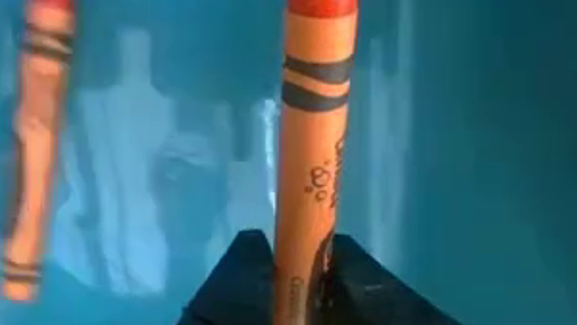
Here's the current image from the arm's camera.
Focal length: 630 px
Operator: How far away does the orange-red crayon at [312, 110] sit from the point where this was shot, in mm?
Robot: 78mm
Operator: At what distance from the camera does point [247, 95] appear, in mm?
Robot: 148mm
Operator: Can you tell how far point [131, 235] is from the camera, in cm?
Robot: 16.0cm
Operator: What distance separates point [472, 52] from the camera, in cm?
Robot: 12.5cm
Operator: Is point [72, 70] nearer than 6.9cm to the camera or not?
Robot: No
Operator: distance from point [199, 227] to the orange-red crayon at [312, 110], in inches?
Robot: 3.6in
